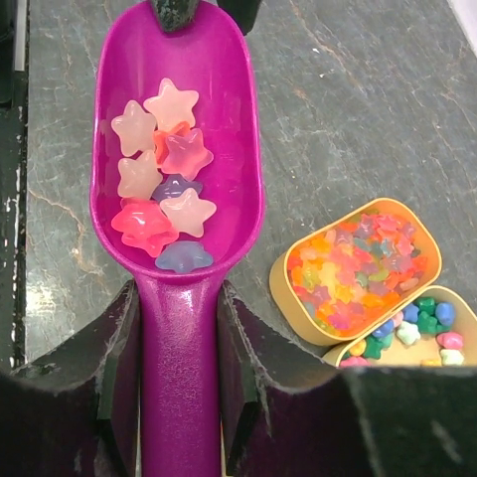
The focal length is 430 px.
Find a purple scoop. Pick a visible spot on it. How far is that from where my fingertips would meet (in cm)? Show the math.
Where the fingertips would meet: at (181, 288), depth ≈ 15.0 cm
Purple scoop: at (198, 55), depth ≈ 17.2 cm
Forward = object depth - fingertip depth = 17.2 - 15.0 = 2.2 cm
Right of the fingertips ≈ 0.7 cm
Down from the fingertips ≈ -9.1 cm
Distance = √(forward² + right² + down²) = √(2.2² + 0.7² + (-9.1)²) = 9.4 cm
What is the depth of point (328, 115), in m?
0.554
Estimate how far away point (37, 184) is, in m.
0.408
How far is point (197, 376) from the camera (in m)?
0.119
